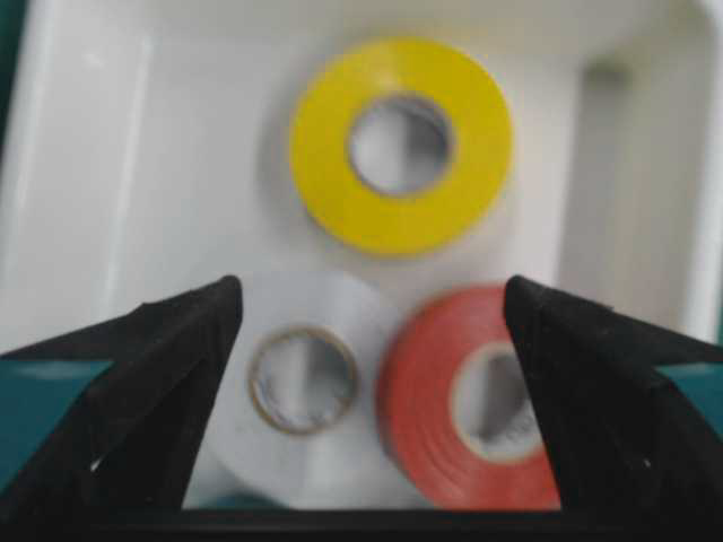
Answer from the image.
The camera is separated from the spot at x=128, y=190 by 10 inches.
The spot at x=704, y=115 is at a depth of 8 inches.
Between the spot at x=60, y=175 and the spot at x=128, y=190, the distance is 1 inch.
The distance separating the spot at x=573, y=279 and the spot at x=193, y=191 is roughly 5 inches.
